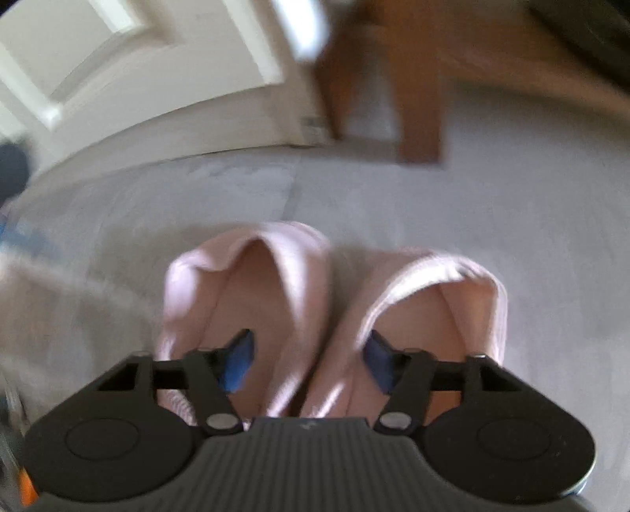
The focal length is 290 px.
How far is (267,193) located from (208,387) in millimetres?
204

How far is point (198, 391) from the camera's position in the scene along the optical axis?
0.07 metres

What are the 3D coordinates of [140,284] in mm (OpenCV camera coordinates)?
(-177, 16, 257)

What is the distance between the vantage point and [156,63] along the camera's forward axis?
15.8 centimetres

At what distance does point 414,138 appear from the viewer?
205mm

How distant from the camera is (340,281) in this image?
0.656 feet

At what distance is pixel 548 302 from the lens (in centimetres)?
15.0

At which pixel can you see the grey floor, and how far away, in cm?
(512, 205), 18.2 cm

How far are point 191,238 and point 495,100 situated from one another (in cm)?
33.6

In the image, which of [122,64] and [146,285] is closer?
[122,64]

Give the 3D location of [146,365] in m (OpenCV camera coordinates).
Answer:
(-0.054, 0.030, 0.078)

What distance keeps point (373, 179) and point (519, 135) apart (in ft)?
0.49

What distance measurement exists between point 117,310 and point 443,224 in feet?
1.02

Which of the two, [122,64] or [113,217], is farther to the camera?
[113,217]

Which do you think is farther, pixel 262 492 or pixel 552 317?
pixel 552 317

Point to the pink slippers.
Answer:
(272, 284)

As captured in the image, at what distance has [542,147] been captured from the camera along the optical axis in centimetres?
19.1

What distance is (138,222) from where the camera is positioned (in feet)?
0.99

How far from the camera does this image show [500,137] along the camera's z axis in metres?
0.21
